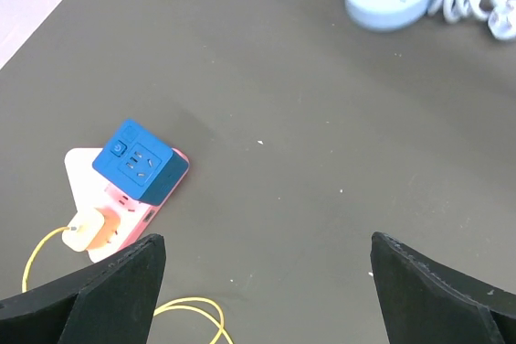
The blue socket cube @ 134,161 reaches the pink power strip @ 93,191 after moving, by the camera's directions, 0.065 metres to the left, 0.027 metres down and 0.055 metres forward.
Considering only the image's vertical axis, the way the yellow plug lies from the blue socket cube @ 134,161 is down.
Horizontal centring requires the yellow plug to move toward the right.
